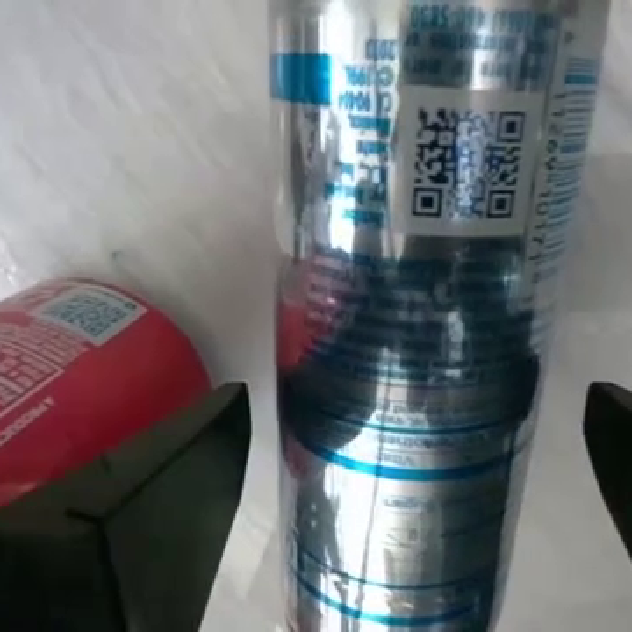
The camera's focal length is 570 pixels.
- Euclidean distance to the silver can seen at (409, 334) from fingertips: 0.029 metres
